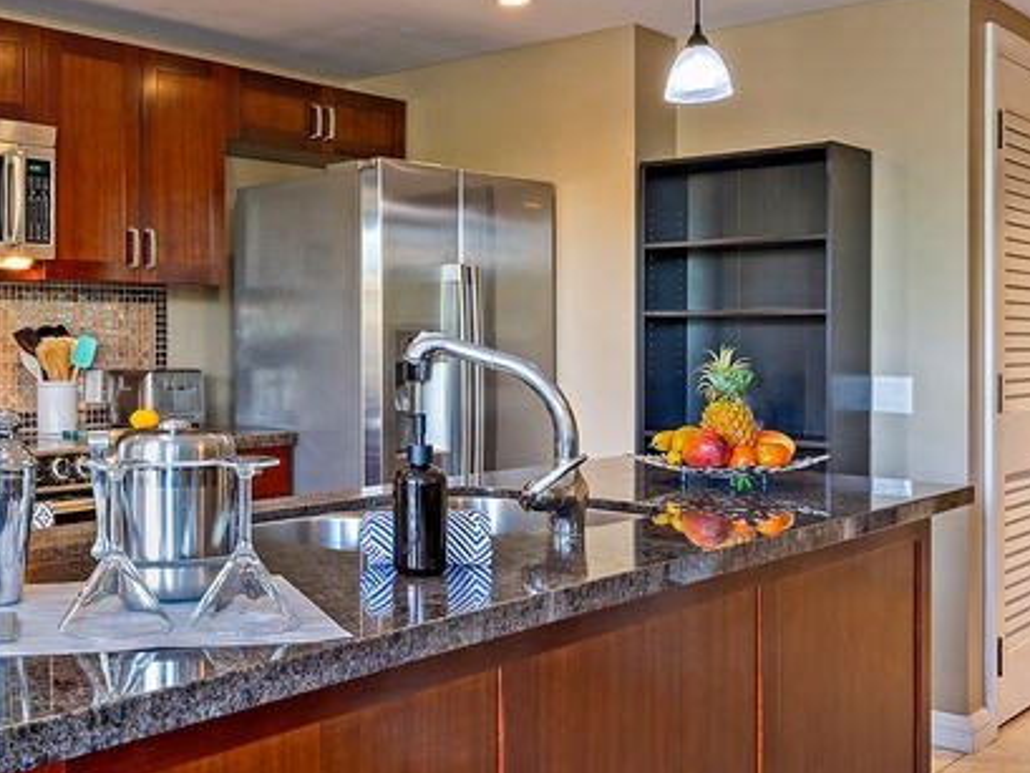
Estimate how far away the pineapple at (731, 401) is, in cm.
269.9
